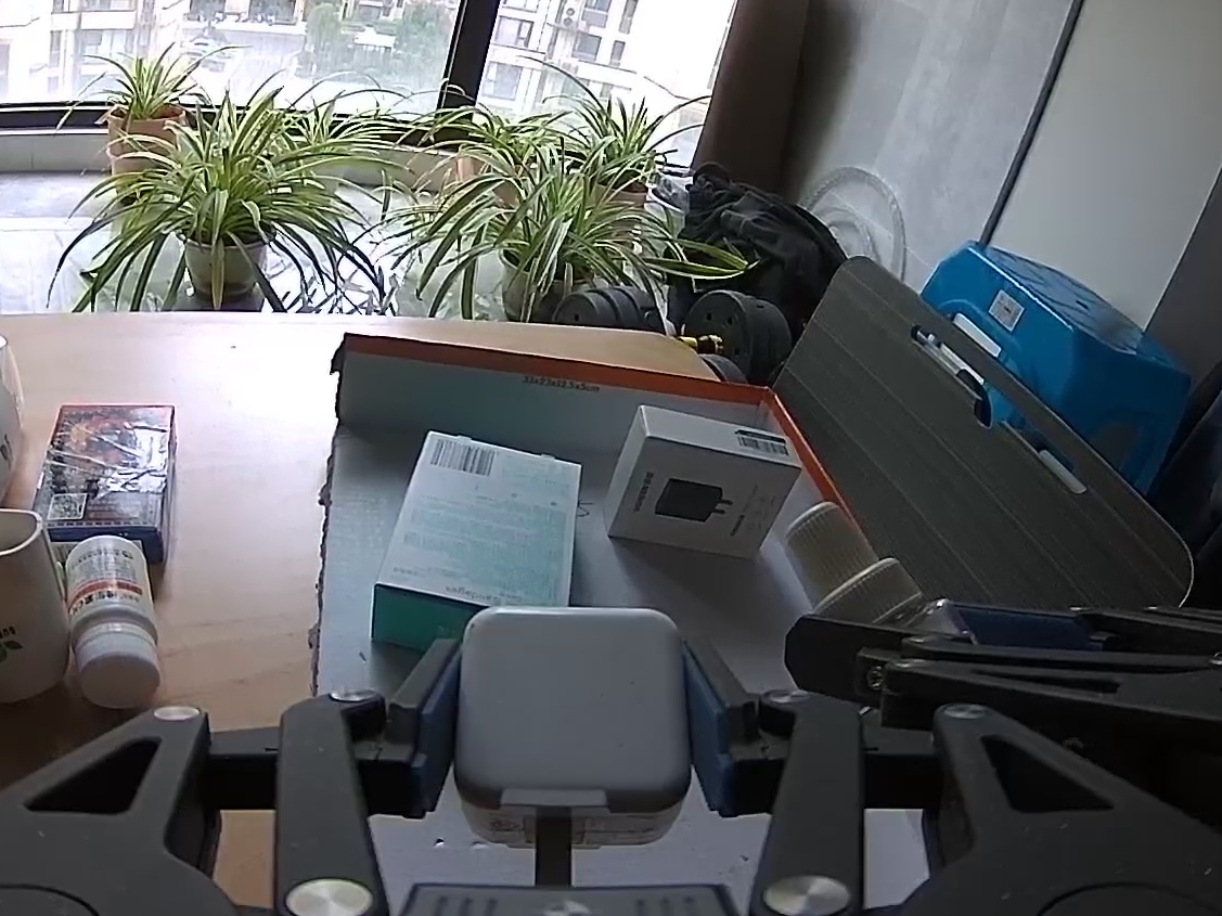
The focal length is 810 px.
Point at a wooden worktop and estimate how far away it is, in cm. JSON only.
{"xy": [230, 386], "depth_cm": 39.9}
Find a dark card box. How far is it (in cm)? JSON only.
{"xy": [107, 467], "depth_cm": 30.3}
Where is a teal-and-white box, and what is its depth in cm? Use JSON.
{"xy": [485, 543], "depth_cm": 30.5}
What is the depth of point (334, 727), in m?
0.095
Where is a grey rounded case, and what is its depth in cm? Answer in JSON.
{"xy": [571, 717], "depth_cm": 12.6}
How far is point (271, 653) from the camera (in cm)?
27.8
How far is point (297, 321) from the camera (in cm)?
46.4
